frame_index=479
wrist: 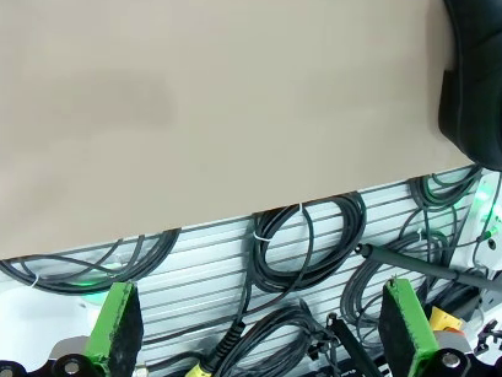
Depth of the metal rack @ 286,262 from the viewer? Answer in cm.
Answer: 62.0 cm.
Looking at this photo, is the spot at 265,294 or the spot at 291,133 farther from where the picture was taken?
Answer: The spot at 265,294.
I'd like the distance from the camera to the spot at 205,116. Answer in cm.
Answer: 29.3 cm.
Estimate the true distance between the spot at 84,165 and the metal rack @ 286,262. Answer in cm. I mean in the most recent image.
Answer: 39.6 cm.
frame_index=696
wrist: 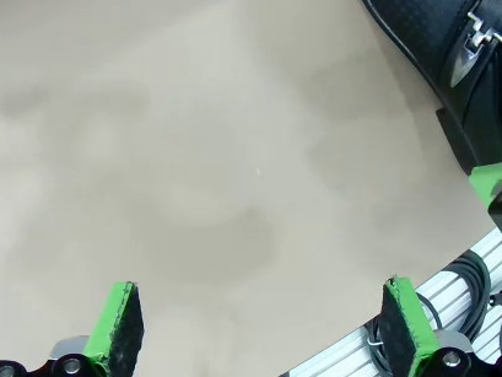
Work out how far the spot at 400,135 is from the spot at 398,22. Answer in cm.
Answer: 7.5 cm.
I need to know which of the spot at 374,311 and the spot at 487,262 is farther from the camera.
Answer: The spot at 487,262.
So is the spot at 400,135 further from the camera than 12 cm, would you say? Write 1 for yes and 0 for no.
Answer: 1
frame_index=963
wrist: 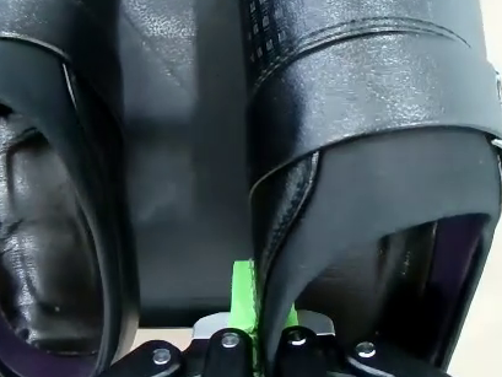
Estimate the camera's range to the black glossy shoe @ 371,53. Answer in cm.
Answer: 8.9 cm.
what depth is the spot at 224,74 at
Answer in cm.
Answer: 19.7 cm.
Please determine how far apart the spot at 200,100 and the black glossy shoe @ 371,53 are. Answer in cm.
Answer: 12.0 cm.
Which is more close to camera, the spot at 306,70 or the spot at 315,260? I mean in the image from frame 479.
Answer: The spot at 306,70.
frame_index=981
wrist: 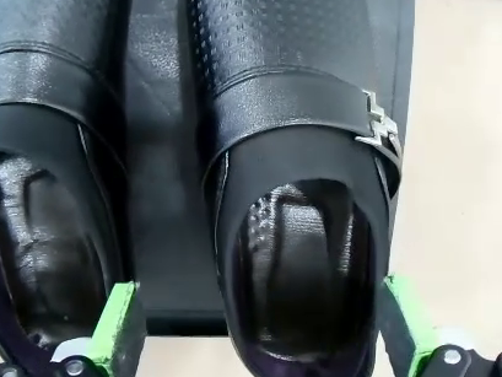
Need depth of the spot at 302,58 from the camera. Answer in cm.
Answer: 14.7 cm.
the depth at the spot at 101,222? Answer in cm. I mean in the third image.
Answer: 12.4 cm.
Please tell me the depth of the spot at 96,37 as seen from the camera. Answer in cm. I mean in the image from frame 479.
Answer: 23.7 cm.
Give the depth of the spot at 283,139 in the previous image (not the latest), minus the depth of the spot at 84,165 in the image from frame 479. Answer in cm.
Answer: -18.2 cm.
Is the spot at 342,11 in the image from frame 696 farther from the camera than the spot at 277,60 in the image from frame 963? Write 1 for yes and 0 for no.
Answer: 1
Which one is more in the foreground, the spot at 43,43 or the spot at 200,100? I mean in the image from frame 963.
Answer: The spot at 43,43.
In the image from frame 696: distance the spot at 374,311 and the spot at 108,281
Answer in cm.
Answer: 18.4 cm.
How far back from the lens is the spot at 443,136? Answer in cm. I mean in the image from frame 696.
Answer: 28.5 cm.
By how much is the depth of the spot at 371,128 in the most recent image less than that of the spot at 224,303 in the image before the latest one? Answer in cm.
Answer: 8.3 cm.
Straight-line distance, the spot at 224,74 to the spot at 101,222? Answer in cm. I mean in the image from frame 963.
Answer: 10.1 cm.
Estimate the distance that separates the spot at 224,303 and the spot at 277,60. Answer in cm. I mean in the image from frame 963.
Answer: 15.7 cm.
